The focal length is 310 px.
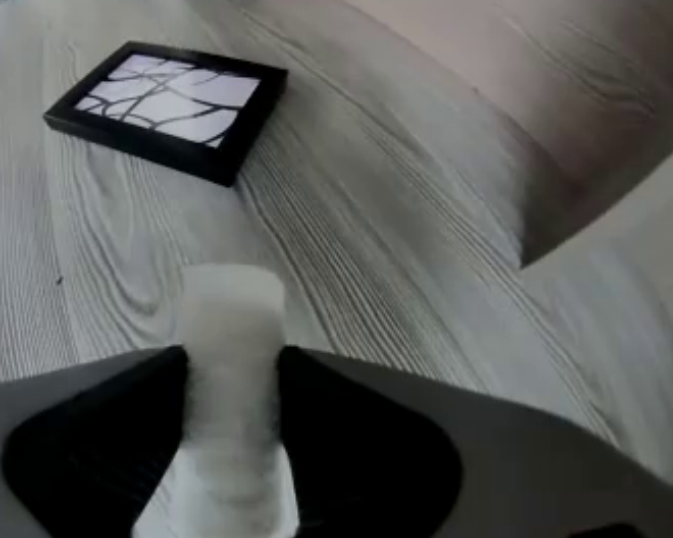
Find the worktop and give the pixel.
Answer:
[435,229]

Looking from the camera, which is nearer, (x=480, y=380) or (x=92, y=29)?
(x=480, y=380)

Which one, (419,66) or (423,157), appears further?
(419,66)

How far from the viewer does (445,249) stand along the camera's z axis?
18.7 centimetres

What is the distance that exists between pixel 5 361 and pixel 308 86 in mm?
272

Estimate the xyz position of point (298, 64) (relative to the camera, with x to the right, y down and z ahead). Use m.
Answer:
(-0.023, -0.174, 0.228)

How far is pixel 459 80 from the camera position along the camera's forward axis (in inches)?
10.74

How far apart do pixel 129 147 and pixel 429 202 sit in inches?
7.69

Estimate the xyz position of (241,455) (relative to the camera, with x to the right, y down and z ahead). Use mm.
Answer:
(-29, 67, 101)

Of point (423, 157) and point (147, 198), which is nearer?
point (147, 198)

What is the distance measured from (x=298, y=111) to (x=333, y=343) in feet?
0.522

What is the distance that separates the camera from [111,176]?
0.477 ft

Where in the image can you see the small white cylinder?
[231, 310]

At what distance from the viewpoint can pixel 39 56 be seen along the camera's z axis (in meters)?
0.161

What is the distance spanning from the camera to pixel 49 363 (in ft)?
0.343

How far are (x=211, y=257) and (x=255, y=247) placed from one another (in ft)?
0.079

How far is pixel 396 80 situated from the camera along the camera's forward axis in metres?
0.247

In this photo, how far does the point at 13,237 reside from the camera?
0.371ft

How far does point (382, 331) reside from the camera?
6.25 inches
